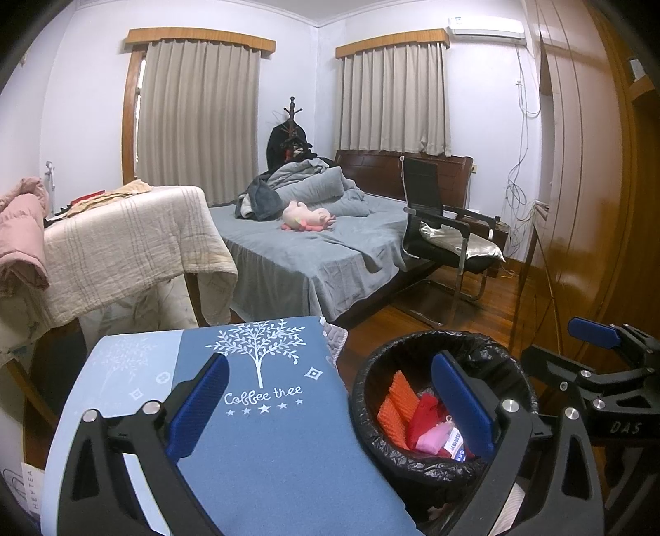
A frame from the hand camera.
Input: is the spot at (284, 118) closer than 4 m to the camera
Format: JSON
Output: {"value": true}
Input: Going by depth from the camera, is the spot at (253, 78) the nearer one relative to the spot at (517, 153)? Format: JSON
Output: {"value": false}
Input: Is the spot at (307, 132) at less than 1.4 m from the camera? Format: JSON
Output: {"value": false}
